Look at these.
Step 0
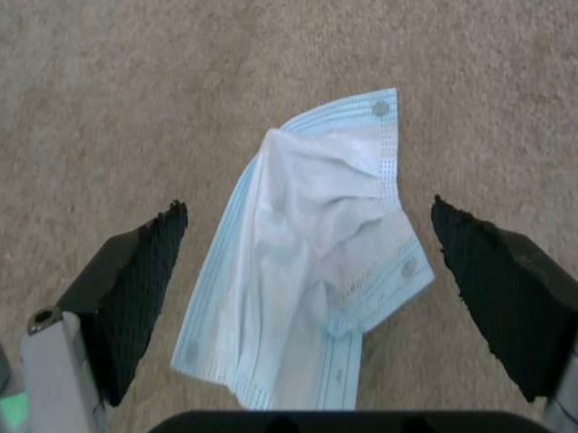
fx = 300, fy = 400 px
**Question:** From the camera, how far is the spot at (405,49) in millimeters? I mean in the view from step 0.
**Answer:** 178 millimeters

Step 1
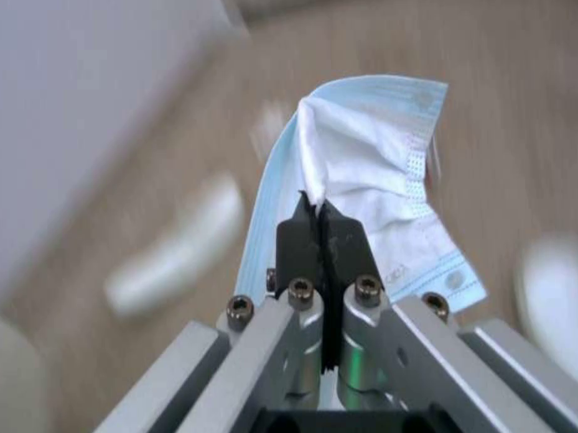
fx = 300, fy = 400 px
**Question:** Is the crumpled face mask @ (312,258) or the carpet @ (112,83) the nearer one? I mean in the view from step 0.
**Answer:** the crumpled face mask

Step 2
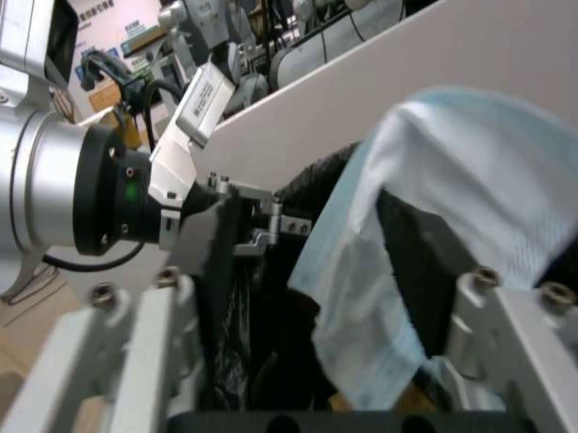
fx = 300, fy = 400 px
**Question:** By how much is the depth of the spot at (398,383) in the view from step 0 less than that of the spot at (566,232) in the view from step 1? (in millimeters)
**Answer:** 232 millimeters

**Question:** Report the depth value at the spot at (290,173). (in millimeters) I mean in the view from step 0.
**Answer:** 160 millimeters

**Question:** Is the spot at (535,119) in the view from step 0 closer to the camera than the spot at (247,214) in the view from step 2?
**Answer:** yes

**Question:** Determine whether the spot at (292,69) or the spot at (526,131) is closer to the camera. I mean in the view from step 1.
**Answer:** the spot at (526,131)

